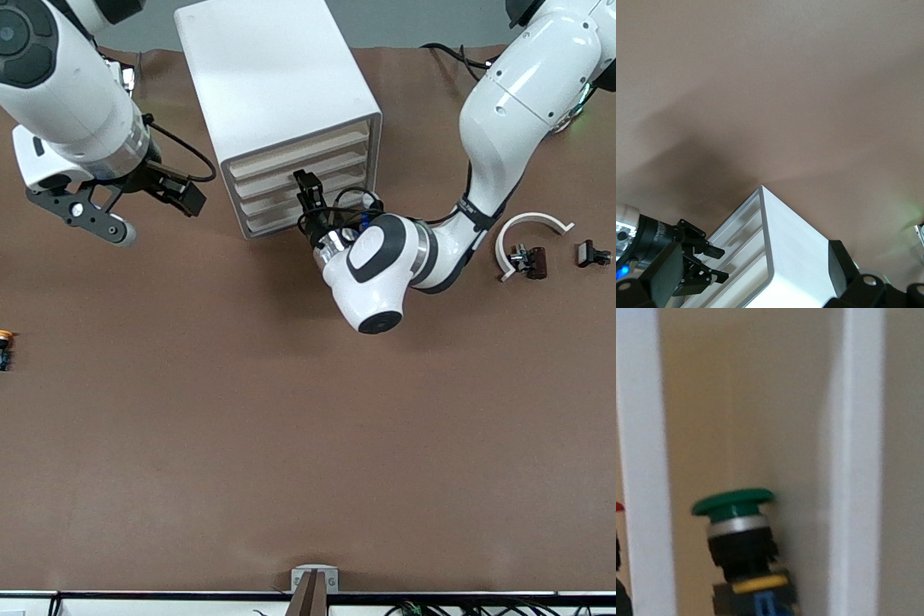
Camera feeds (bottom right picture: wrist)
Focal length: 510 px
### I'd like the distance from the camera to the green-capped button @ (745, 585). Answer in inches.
Around 8.2 inches.

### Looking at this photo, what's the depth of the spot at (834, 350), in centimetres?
Around 16.4 centimetres.

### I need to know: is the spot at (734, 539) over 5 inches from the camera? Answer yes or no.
Yes.

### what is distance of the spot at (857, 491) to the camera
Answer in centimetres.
Around 15.8 centimetres.

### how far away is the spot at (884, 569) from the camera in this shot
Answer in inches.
Around 10.2 inches.

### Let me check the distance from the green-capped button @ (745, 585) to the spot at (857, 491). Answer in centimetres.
Around 7.5 centimetres.

